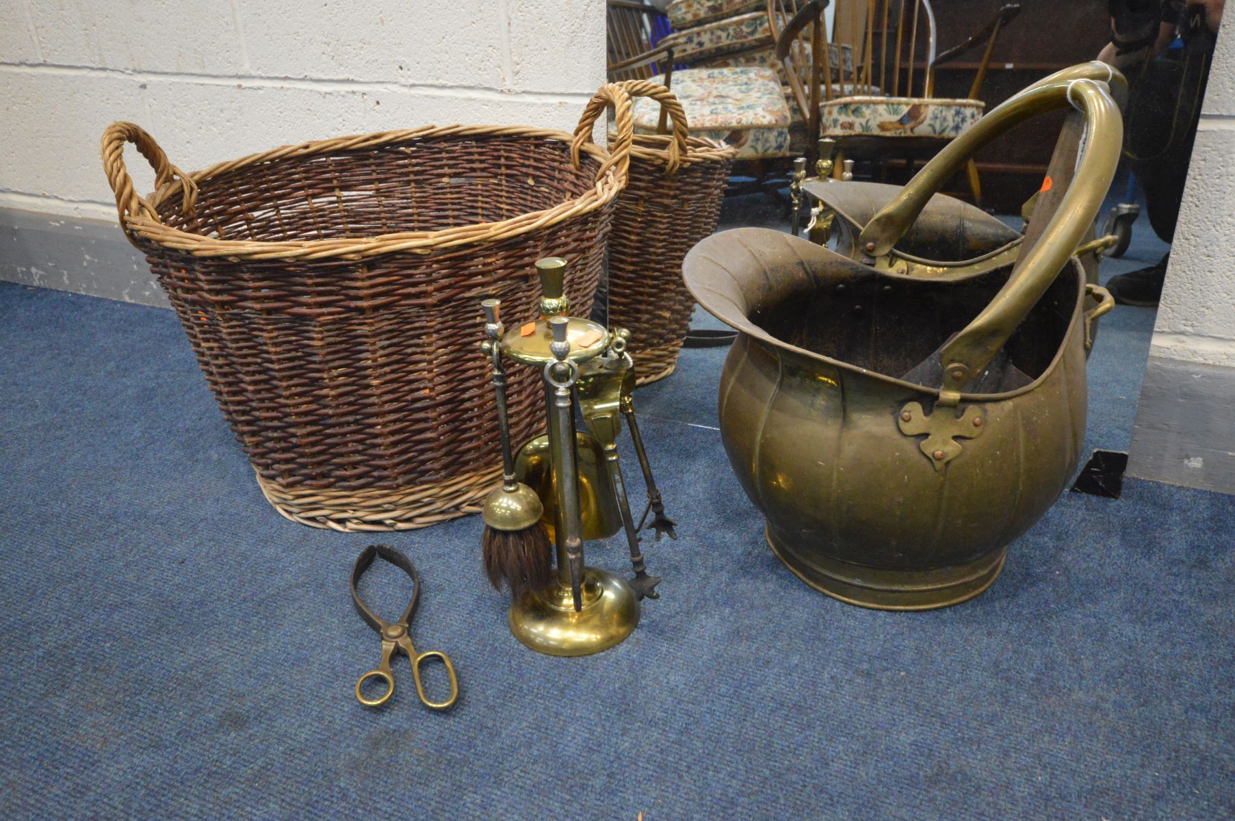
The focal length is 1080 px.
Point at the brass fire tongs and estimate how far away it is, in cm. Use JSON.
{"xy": [605, 425], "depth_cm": 109.4}
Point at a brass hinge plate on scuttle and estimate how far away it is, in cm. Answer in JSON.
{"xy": [941, 429], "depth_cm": 107.2}
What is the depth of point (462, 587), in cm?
130.2
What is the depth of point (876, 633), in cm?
121.9
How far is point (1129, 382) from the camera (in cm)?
149.0
